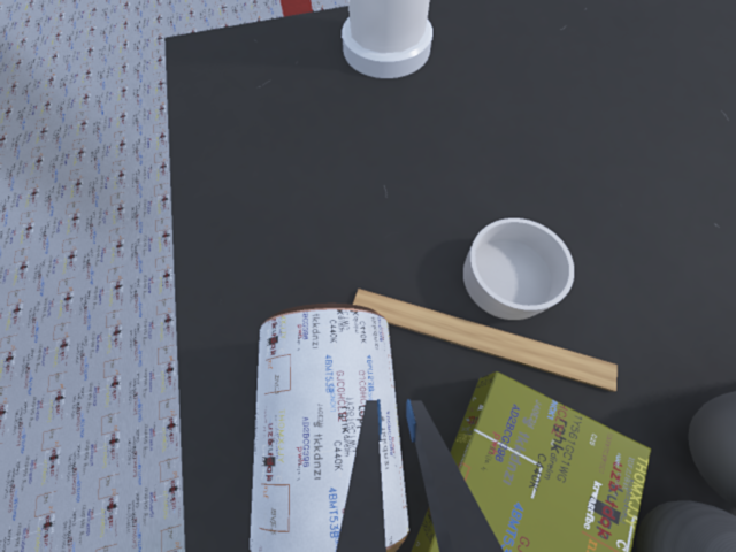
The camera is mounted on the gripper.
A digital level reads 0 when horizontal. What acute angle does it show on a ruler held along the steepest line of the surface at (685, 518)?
70 deg
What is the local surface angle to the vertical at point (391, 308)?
90 deg
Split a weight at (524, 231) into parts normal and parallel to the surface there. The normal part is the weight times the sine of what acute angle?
2 deg
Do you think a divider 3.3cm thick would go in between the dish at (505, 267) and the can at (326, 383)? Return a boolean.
True
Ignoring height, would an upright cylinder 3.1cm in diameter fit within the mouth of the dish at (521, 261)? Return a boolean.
True
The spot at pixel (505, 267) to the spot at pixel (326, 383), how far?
16.4cm
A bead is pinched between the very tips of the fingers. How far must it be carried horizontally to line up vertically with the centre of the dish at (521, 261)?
13.3cm
